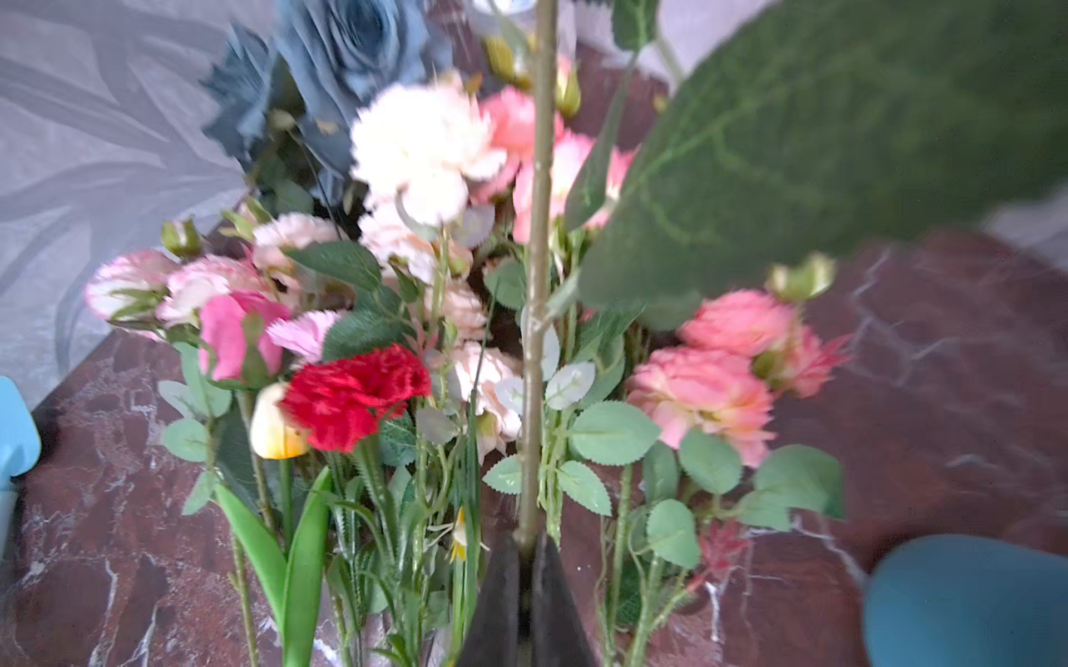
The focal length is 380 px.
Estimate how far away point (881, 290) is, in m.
0.246
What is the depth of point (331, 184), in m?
0.281
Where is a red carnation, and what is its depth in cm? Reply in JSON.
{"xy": [339, 399], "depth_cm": 17.2}
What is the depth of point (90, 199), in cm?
35.2
